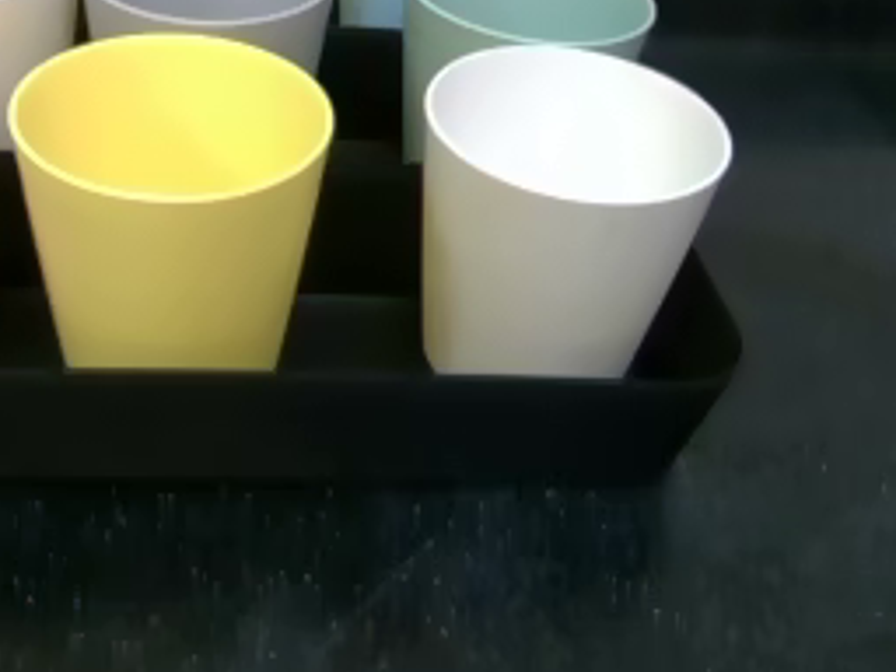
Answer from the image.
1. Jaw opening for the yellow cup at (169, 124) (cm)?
Close to 6.9 cm.
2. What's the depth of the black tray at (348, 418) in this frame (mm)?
Its depth is about 289 mm.
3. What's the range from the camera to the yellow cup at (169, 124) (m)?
Maybe 0.322 m.
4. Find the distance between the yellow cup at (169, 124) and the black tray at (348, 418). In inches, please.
Roughly 3.8 in in a straight line.
